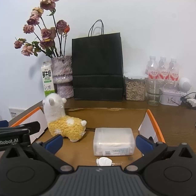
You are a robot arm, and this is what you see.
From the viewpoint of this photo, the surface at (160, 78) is 506 mm away.
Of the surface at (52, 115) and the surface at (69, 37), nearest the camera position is the surface at (52, 115).
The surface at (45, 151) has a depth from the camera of 68 mm.
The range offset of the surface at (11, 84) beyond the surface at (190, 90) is 385 mm.
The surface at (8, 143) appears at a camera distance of 99 mm.
